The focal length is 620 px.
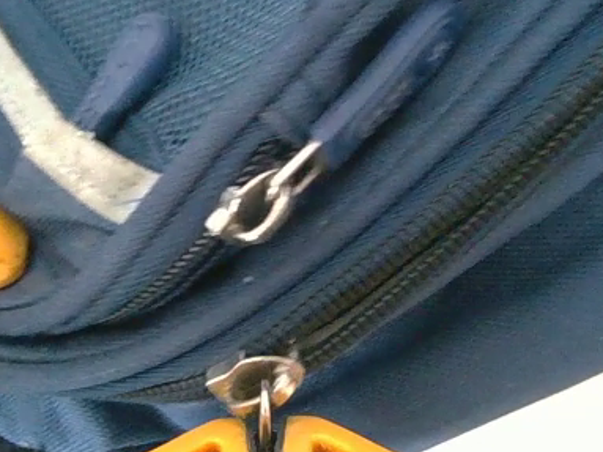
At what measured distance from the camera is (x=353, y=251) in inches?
3.60

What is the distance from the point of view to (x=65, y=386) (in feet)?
0.33

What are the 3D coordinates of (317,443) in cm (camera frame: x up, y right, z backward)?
(-2.9, 0.2, -8.3)

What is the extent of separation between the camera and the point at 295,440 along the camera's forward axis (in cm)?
8.2

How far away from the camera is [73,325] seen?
10.0cm

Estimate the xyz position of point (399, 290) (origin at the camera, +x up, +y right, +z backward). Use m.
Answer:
(-0.010, 0.014, -0.092)

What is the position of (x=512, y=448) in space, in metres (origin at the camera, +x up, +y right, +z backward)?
(-0.065, 0.062, -0.182)

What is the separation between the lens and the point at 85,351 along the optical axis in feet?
0.33

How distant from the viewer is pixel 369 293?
93 millimetres

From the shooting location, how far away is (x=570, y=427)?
17.5 cm

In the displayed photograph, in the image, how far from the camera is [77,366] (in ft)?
0.33

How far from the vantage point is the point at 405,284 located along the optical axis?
9.1cm
